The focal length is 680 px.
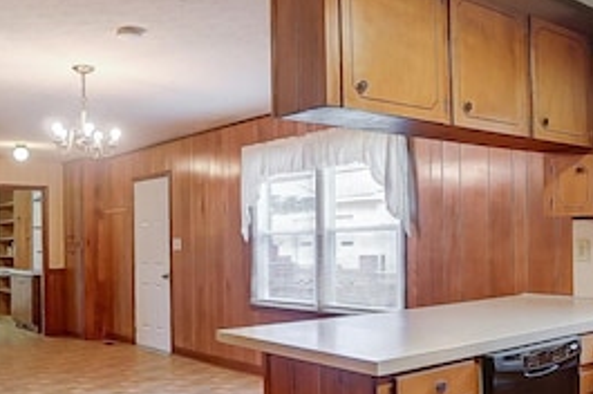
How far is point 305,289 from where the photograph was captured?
5623 millimetres

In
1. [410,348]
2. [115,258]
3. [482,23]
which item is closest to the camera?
[410,348]

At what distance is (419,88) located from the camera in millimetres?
2587

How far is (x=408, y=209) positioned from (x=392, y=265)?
0.46 m

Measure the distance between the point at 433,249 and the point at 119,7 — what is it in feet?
7.70

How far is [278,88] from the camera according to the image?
2486 millimetres

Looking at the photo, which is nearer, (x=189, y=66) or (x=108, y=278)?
(x=189, y=66)

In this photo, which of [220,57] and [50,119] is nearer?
[220,57]

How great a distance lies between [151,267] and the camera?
7.92 meters

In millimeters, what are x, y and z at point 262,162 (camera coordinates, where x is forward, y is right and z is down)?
(5920, -264, -282)

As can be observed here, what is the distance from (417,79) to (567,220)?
5.25ft

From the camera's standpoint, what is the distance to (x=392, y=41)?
2.51 meters

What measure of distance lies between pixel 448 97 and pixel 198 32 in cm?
175

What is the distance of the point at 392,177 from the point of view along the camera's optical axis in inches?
179

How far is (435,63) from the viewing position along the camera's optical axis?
2.66m

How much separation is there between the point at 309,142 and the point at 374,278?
122 centimetres

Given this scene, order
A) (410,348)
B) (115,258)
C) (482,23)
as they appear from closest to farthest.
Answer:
(410,348)
(482,23)
(115,258)

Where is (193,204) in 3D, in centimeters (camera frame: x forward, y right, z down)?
(711, -103, 10)

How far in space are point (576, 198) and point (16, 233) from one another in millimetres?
9913

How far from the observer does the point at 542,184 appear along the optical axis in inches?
145

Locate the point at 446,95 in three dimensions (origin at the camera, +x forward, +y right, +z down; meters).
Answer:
(2.69, 0.60, -0.40)

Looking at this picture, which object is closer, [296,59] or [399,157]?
[296,59]

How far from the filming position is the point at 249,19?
3694 mm
